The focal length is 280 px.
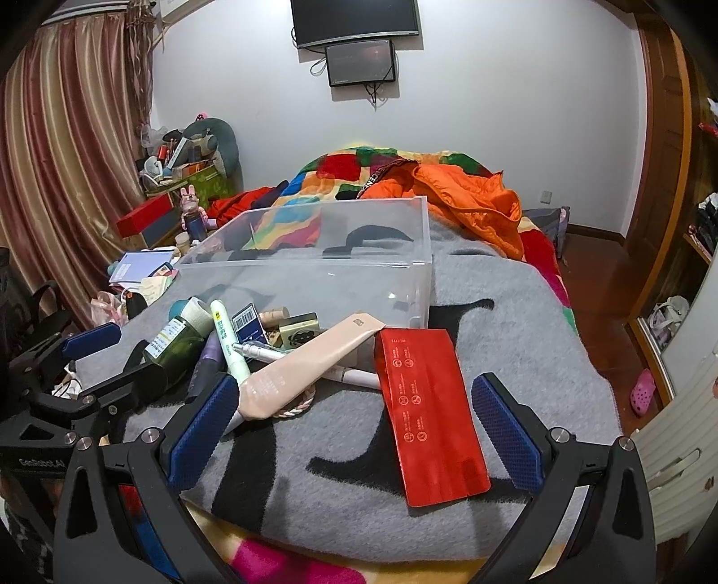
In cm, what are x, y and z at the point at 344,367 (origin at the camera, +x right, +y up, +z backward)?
(-0.6, -5.0, -19.9)

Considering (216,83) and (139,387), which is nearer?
(139,387)

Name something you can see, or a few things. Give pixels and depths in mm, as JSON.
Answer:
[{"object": "grey blanket", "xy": [516, 315], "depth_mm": 234}]

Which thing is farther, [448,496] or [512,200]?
[512,200]

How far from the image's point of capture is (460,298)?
0.264 meters

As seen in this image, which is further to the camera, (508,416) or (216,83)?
(216,83)

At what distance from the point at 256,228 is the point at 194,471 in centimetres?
36.9

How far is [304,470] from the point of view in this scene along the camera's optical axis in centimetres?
14.6

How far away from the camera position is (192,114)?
1.514 meters

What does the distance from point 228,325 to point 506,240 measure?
510 millimetres

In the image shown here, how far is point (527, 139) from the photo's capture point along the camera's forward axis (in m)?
1.310

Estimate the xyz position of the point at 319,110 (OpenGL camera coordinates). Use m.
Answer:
(-0.213, 1.209, -1.481)

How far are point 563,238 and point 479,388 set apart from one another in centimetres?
177.4

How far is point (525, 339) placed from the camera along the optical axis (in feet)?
0.692

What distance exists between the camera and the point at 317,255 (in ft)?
1.271

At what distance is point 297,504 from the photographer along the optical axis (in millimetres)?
126

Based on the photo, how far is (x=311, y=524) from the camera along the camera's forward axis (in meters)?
0.116

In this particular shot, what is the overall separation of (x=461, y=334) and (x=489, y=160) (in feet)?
5.767
